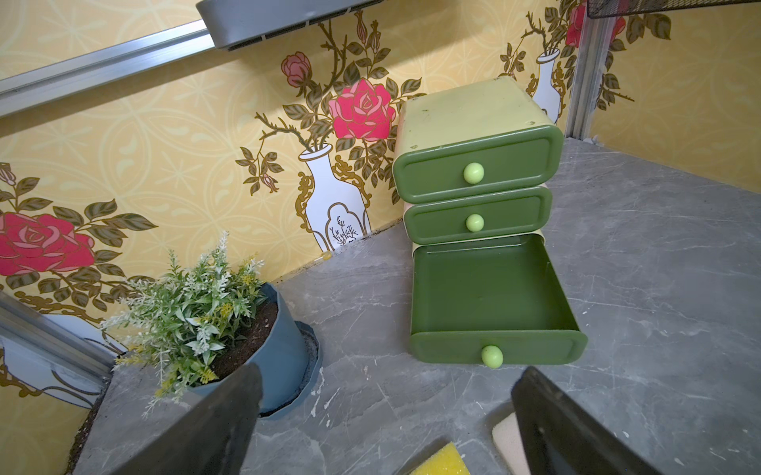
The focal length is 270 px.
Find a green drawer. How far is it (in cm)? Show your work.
Pixel: (513, 211)
Edges: (406, 228), (550, 206)
Size in pixels = sqrt((550 - 406)^2 + (228 - 206)^2) = 146 px
Real size ≈ 18.6 cm
Depth = focal length * real size / size in pixels = 270 * 18.6 / 146 = 34.4 cm
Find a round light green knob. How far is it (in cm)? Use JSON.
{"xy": [474, 170], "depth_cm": 32.0}
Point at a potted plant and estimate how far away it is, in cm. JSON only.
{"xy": [212, 319], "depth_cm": 27.7}
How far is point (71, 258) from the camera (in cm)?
42.6
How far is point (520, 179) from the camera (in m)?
0.328
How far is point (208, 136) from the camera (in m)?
0.424
